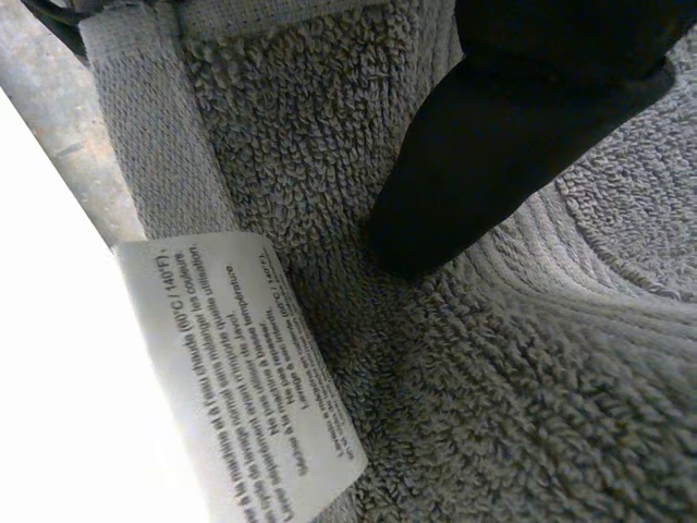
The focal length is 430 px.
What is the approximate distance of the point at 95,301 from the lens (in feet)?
1.421

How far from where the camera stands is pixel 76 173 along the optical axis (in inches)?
20.19

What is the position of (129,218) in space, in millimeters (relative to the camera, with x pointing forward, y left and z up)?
(542, 281, 60)

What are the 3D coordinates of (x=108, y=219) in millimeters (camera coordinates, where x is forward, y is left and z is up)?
(538, 305, 58)

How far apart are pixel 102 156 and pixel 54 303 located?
0.656ft

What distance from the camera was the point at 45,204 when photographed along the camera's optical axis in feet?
1.475

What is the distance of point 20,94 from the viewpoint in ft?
1.552

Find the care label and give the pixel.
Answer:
(252,372)

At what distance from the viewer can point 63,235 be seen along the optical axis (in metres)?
0.459

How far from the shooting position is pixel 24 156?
0.450 metres

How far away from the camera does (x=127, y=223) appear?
54.4 cm

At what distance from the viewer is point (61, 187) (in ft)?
1.606
